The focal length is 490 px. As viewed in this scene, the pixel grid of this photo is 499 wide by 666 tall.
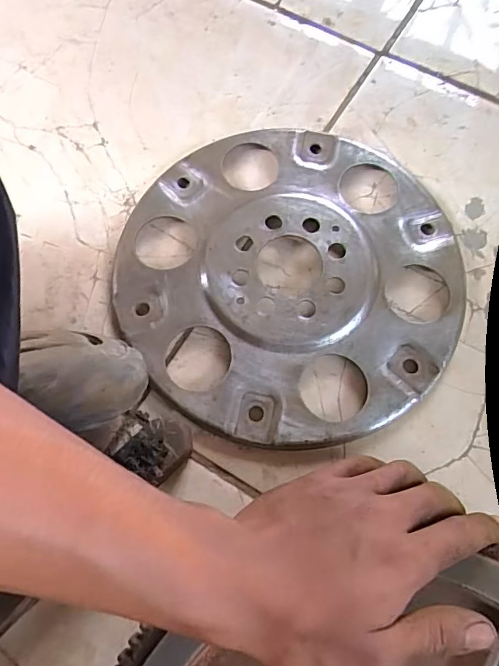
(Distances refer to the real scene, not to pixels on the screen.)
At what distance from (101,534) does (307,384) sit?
19.5cm

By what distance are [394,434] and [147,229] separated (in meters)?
0.246

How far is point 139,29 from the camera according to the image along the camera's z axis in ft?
1.524

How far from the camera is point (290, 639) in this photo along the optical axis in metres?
0.217

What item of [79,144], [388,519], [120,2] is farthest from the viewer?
[120,2]

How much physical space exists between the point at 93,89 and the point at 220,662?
0.460 m

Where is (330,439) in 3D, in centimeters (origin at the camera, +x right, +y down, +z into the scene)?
(5.5, 7.2, 33.4)

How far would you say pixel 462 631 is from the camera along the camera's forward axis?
0.768 feet

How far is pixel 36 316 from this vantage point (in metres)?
0.377

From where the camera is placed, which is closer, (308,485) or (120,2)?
(308,485)

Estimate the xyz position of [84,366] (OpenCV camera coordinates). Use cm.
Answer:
(-9.0, 1.8, 26.7)

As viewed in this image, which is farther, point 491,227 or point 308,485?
point 491,227

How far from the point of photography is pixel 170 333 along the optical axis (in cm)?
36.0

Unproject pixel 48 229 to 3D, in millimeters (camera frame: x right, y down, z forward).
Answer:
(-166, -85, 404)

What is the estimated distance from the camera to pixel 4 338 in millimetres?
233

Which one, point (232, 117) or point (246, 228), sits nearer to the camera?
point (246, 228)

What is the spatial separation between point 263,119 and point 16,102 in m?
0.228

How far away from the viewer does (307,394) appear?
0.352 meters

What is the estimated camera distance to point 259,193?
0.398m

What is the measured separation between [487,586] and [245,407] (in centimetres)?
17.4

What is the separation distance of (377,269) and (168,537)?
0.251 meters

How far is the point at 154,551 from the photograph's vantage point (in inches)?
7.89

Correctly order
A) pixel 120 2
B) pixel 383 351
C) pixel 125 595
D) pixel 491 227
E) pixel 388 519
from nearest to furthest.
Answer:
pixel 125 595
pixel 388 519
pixel 383 351
pixel 491 227
pixel 120 2
